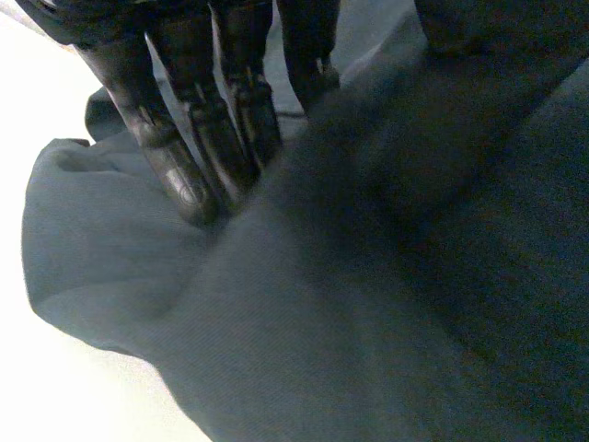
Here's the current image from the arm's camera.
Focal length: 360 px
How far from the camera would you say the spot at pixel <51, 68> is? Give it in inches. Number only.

16.3

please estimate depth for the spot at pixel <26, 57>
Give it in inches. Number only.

16.1

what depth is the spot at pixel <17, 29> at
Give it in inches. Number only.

16.9

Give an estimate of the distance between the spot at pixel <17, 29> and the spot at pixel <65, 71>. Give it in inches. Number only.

3.3

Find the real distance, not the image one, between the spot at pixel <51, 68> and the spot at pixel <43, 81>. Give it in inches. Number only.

1.1

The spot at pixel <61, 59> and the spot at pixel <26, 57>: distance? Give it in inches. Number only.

1.4

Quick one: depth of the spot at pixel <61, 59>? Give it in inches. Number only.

17.1

